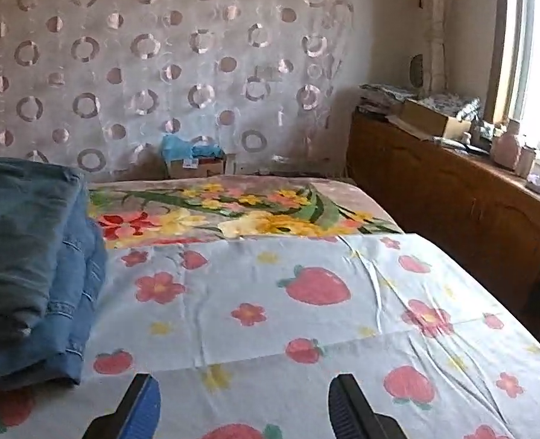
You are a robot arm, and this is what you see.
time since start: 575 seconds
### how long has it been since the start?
it's been 575 seconds since the start.

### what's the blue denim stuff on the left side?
folded denim clothing

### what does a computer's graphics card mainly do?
renders images for the display

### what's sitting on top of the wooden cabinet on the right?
a pile of clutter, including a box, is on top of the wooden cabinet.

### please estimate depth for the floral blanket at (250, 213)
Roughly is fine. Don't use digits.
Four feet.

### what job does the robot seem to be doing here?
handling or folding laundry on a bed

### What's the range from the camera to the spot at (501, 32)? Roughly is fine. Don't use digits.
Five feet.

